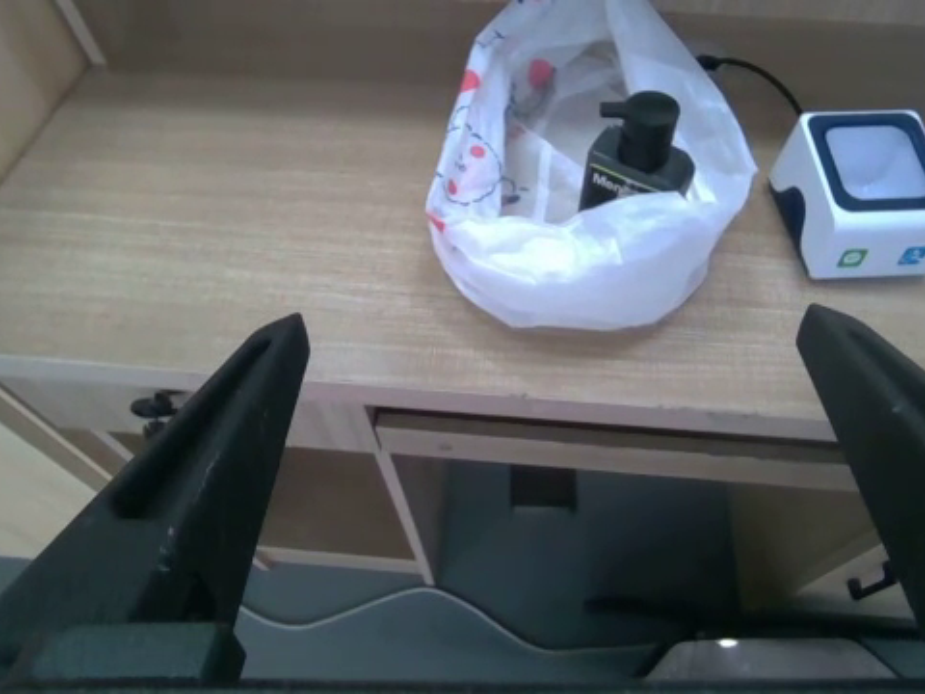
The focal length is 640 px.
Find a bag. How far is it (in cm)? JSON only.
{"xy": [600, 268], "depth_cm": 37.9}
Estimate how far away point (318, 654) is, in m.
0.959
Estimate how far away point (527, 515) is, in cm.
107.3
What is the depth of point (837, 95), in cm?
59.4
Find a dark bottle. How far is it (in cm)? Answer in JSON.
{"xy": [634, 162], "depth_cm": 38.2}
